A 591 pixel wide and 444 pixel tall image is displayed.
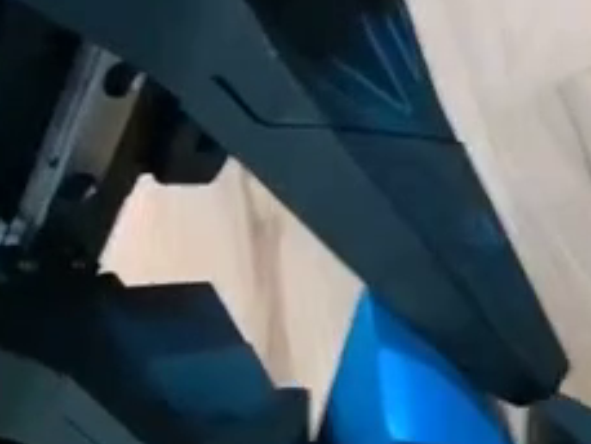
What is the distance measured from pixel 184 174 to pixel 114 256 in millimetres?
197

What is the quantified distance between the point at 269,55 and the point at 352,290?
0.19 meters

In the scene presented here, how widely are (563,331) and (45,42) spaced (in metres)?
0.16

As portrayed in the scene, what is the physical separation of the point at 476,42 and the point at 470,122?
33mm

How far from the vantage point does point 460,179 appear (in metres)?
0.10

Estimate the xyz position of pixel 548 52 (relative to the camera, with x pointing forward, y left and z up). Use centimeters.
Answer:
(27.2, -8.2, 5.4)

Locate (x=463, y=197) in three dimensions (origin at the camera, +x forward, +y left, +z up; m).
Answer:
(0.098, -0.020, 0.003)

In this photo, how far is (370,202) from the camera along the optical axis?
0.290 ft

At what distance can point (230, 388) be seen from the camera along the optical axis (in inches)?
5.20

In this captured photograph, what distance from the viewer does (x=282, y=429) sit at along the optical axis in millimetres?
91

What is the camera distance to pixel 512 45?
0.28 m

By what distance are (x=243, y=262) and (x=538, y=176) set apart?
0.363ft

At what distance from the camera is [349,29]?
0.11 metres

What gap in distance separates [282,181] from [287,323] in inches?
7.57

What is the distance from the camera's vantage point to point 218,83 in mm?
96

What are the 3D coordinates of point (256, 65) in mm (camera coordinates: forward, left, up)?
(93, 4, 17)

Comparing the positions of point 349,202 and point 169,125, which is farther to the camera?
point 169,125

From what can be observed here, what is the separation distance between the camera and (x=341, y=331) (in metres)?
0.27

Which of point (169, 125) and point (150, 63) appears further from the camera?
point (169, 125)

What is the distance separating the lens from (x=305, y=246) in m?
0.29

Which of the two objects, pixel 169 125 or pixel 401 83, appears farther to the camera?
pixel 169 125
